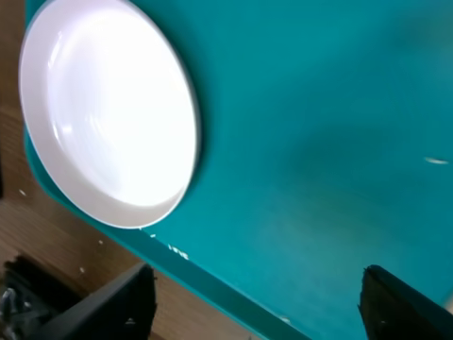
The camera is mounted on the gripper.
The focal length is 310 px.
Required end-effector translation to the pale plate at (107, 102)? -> 0.133 m left, 0.013 m up and 0.196 m forward
